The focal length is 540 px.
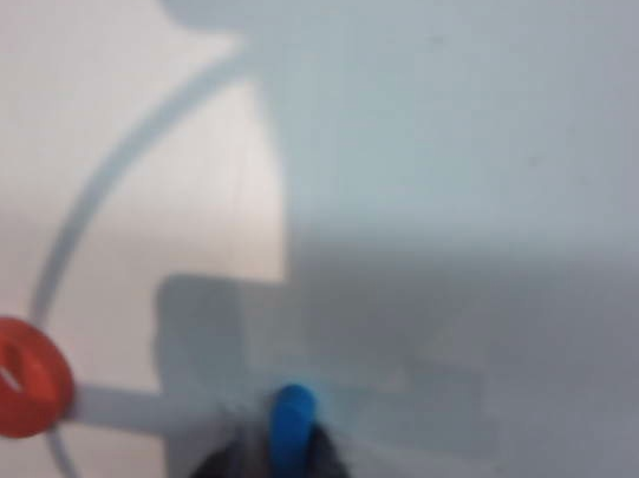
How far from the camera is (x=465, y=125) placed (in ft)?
0.258

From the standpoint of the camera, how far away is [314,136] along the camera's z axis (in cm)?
8.3

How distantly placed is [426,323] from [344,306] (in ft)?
0.047

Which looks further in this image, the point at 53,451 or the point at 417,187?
the point at 53,451

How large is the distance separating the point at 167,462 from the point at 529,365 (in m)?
0.074

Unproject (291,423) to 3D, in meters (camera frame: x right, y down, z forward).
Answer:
(-0.005, 0.033, 0.096)

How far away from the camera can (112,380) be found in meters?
0.107

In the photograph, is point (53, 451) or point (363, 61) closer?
point (363, 61)

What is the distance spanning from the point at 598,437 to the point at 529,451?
1.1 centimetres

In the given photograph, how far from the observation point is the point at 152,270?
0.097 meters

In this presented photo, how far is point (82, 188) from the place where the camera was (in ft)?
0.309

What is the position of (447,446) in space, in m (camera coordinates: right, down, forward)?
(0.023, 0.037, 0.097)

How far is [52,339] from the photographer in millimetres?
106

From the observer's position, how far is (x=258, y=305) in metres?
0.095

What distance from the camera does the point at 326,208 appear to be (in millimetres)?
87

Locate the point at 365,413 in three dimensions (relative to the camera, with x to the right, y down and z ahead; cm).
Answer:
(0.8, 3.2, 9.8)

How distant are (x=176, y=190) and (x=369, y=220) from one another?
0.033 m

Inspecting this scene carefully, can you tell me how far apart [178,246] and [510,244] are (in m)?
0.055

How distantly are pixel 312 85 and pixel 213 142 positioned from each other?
0.062ft

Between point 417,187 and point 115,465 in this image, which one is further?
point 115,465

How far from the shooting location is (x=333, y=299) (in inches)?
3.63
